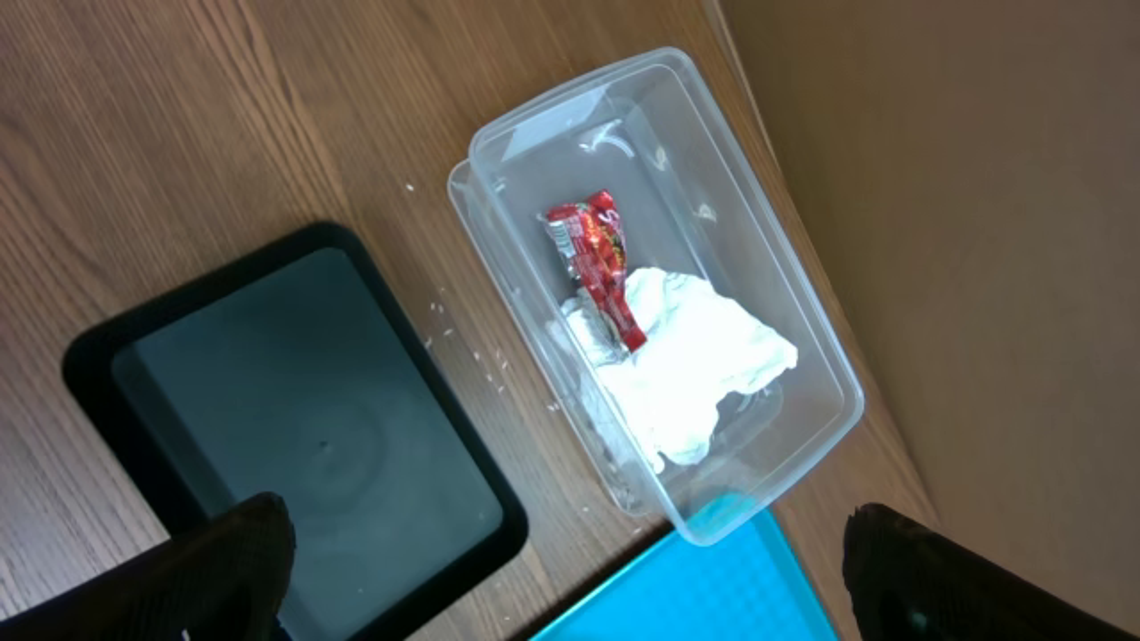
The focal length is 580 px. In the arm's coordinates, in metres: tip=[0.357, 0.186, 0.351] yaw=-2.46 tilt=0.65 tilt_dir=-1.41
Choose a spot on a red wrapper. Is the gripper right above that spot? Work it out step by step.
Red wrapper: at (583, 223)
Going straight down, the gripper lands at: (397, 409)
Offset right in the picture ≈ 0.137 m
Offset up in the picture ≈ 0.150 m
Picture right, in the arm's axes = (cos(yaw), sin(yaw)) = (cos(-2.46), sin(-2.46)) = (-0.777, -0.630)
Picture up, in the arm's axes = (-sin(yaw), cos(yaw)) = (0.630, -0.777)
Move = offset right × picture right + offset up × picture up = 0.137 × (-0.777, -0.630) + 0.150 × (0.630, -0.777) = (-0.012, -0.203) m
Goal = tip + move = (0.357, 0.186) + (-0.012, -0.203) = (0.345, -0.017) m
Length of the move = √((-0.012)² + (-0.203)²) = 0.203 m
Lined up (within 0.02 m)? 0.203 ≥ 0.02, so no
